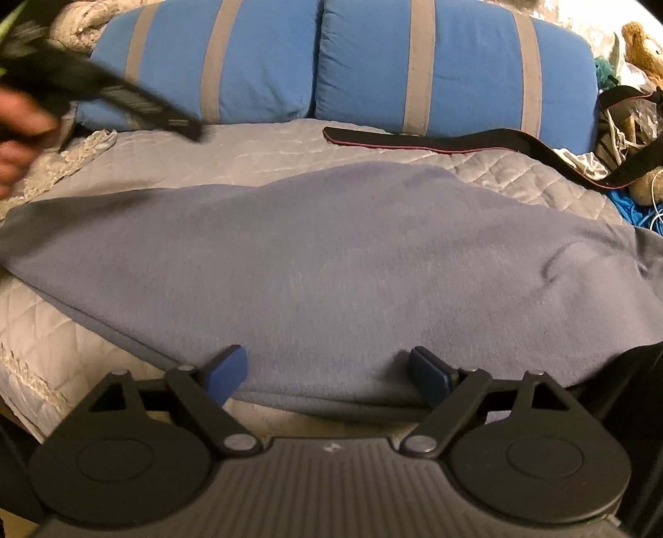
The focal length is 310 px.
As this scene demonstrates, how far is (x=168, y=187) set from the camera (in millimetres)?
310

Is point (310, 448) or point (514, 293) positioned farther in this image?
point (514, 293)

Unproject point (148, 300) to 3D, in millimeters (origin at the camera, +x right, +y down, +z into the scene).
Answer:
(-112, 12, 169)

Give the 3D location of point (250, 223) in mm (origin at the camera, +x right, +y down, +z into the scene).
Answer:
(-58, -42, 219)

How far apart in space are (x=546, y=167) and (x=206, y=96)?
0.643 m

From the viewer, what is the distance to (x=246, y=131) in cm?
47.3

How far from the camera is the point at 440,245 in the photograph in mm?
210

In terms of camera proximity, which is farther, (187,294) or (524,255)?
(524,255)

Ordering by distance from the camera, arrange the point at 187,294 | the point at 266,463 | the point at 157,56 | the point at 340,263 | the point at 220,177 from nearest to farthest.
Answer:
the point at 266,463 < the point at 187,294 < the point at 340,263 < the point at 220,177 < the point at 157,56

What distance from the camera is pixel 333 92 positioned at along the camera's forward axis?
1.593 ft

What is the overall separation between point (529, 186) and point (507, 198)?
6.44 inches

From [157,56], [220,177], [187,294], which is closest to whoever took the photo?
[187,294]

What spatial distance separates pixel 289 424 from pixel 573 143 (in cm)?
66.5

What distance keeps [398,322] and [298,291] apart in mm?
61

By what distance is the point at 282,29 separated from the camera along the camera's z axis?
44.1 centimetres

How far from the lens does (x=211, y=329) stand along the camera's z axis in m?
0.158

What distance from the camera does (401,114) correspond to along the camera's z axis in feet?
1.566

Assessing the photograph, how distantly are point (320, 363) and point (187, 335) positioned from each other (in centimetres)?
7.4

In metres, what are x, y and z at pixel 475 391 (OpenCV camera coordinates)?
(0.042, 0.032, 0.077)

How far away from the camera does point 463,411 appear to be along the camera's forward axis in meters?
0.067

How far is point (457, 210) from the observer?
235mm

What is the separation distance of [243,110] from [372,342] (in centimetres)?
54.0

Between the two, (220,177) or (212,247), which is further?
(220,177)
